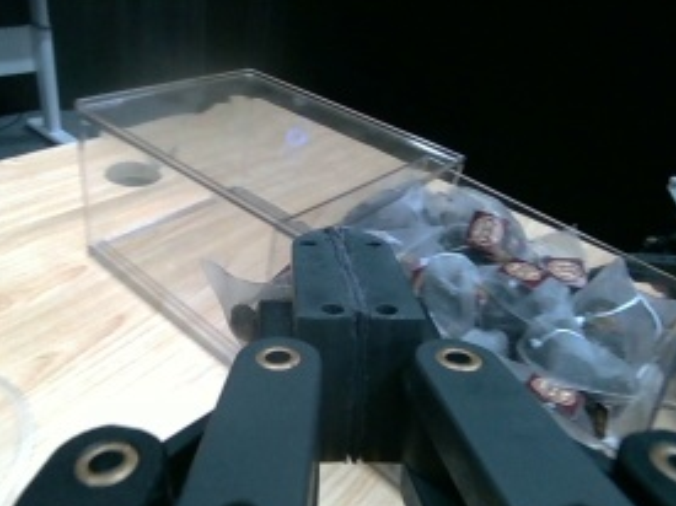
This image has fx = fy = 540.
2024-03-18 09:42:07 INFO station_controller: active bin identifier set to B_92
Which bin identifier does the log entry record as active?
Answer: B_92
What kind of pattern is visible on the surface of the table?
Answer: Light wood grain
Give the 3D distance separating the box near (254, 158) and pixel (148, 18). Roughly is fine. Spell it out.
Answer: seventy-eight inches
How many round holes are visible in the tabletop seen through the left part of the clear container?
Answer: There is one round hole visible in the tabletop.
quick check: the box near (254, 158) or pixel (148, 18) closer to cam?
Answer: the box near (254, 158)
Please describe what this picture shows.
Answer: A dark robotic gripper is positioned in front of a clear plastic container on a wooden table, with translucent pouches bearing dark red labels gathered in its right-hand part.
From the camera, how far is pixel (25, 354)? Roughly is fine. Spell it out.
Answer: eleven inches
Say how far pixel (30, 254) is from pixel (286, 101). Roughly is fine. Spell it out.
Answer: eight inches
